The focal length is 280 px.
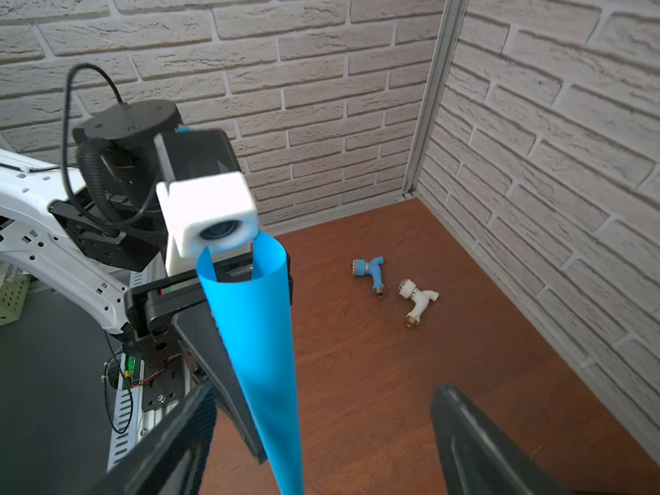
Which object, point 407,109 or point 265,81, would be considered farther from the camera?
point 407,109

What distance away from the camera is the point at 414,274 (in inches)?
27.39

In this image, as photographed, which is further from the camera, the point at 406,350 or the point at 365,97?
the point at 365,97

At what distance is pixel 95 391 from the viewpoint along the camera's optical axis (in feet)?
1.702

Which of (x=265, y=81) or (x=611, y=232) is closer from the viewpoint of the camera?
(x=611, y=232)

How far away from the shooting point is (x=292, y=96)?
0.633 m

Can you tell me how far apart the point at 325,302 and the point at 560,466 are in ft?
1.558

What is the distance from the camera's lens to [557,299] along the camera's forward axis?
584mm

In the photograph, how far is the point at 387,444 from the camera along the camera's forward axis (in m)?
0.473

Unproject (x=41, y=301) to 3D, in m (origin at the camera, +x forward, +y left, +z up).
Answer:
(0.634, 0.672, -0.118)

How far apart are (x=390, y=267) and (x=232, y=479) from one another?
1.651ft

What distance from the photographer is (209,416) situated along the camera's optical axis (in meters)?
0.087

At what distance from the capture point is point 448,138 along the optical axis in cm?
75.3

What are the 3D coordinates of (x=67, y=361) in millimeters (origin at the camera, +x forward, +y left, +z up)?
(551, 529, -214)

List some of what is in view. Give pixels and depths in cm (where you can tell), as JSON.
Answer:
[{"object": "small blue-and-white toy nozzle", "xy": [373, 269], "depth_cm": 67.9}, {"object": "white toy tap", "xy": [415, 299], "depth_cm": 63.0}, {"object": "paper", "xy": [255, 334]}]

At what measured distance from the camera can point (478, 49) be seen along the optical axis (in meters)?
0.606

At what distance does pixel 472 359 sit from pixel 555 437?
157 millimetres

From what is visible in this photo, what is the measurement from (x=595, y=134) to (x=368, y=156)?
1.613ft
